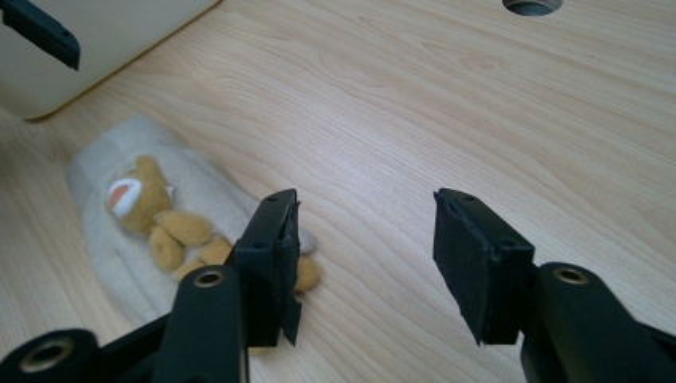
In this image, the depth of the surface at (483, 39) is roughly 0.299 metres.
The surface at (503, 240) appears at a camera distance of 0.072 metres.
The real-world distance between the surface at (503, 240) and the surface at (359, 67) is approximately 0.260 metres.
